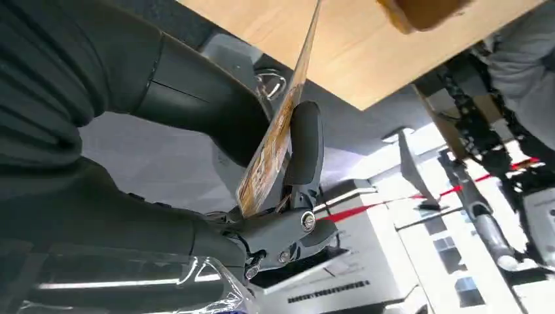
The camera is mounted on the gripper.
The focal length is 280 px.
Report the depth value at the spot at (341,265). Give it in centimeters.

546.7 cm

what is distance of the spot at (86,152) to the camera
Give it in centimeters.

179.4 cm

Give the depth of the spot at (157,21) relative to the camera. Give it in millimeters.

1111 mm

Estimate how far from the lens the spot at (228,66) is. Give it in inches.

52.9 in

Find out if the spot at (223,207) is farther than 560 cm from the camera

No

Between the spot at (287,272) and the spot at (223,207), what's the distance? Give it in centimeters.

330.3 cm

